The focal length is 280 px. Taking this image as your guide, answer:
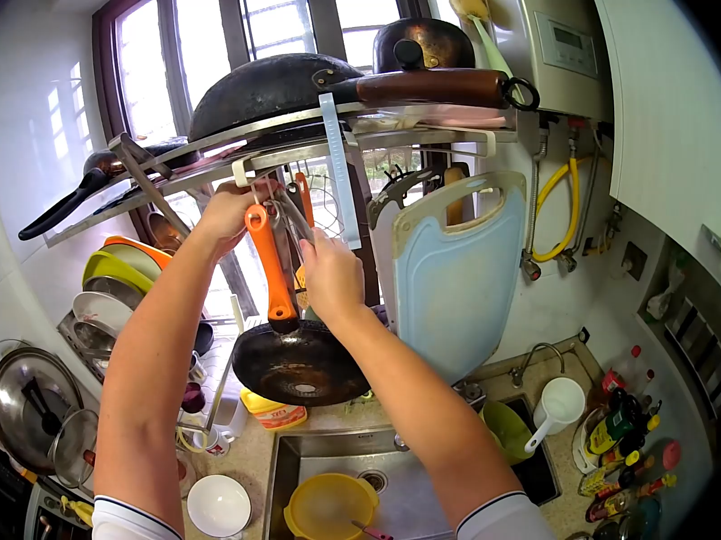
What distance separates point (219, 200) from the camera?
316 millimetres

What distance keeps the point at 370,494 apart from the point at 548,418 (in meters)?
0.549

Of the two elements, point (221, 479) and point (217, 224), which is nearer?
point (217, 224)

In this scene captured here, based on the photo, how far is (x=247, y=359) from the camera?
411 millimetres

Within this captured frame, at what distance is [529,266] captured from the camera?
1.793 ft

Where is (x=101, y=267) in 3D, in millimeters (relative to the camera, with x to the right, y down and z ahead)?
(-501, -2, 363)

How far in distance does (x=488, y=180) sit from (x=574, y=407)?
0.730m

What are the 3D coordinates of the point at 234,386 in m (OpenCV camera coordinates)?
(-0.438, 0.415, 0.843)

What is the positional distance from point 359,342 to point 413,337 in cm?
7.6

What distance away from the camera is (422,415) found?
0.261 meters

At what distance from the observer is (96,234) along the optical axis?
0.599 meters

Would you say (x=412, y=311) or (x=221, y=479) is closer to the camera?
(x=412, y=311)

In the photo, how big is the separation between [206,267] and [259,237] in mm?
76

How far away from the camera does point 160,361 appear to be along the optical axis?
206 millimetres

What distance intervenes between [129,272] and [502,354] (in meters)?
0.987

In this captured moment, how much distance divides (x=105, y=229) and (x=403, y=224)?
927mm

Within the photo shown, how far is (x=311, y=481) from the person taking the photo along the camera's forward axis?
671 mm

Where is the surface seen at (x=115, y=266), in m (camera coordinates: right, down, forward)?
(-0.459, -0.005, 0.370)

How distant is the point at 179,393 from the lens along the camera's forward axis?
220mm

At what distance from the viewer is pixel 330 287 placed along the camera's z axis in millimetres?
338
